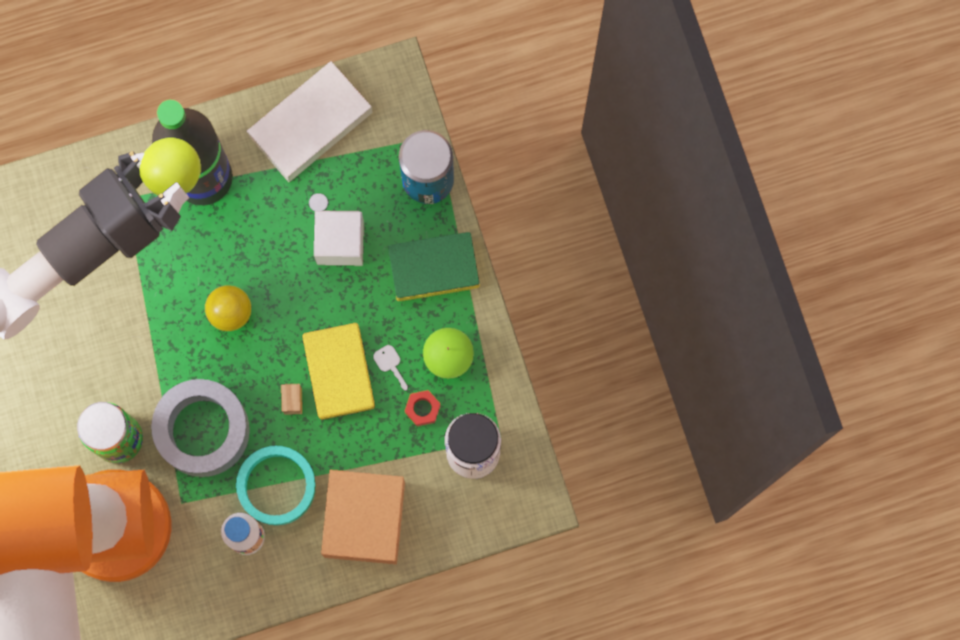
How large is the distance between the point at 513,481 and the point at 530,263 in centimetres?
93.0

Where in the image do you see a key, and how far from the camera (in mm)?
[389, 362], 2739 mm

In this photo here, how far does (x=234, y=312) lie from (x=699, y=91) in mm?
640

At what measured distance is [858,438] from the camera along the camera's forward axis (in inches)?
139.67

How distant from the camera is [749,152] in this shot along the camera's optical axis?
11.917 feet

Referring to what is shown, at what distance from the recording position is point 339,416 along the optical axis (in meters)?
2.729

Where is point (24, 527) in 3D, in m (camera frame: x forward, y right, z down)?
(2.089, -0.435, 0.198)

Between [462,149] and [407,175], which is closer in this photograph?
[407,175]

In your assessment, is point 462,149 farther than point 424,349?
Yes

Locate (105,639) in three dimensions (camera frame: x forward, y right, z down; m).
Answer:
(2.681, -0.459, 0.391)

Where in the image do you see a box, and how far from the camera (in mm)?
(363,517), 2645 mm

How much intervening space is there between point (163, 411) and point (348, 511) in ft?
0.855

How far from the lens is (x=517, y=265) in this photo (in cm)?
359.8

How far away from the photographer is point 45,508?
2093mm

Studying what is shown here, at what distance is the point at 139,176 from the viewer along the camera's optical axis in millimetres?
2462

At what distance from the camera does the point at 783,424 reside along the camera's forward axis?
8.667ft

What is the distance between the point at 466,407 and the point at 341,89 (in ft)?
1.423

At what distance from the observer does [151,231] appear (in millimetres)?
2411

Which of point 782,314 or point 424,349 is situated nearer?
point 782,314
